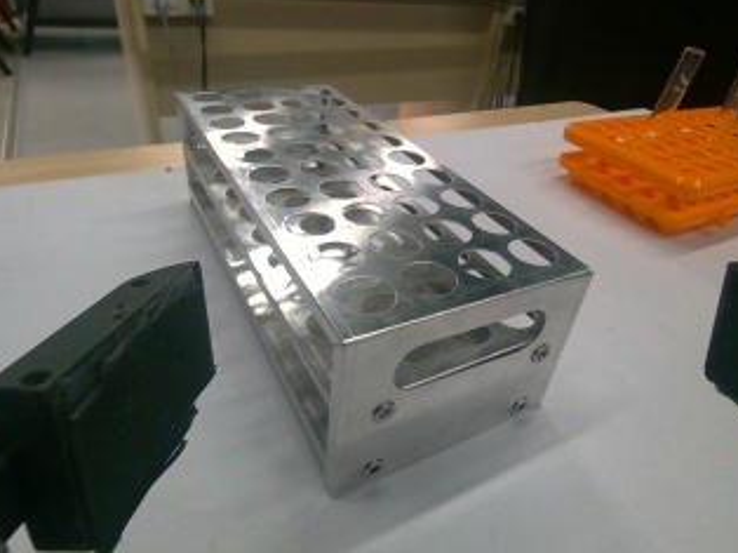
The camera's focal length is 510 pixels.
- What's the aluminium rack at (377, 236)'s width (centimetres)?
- 12.4 cm
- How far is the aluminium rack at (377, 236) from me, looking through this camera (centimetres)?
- 19.1 cm
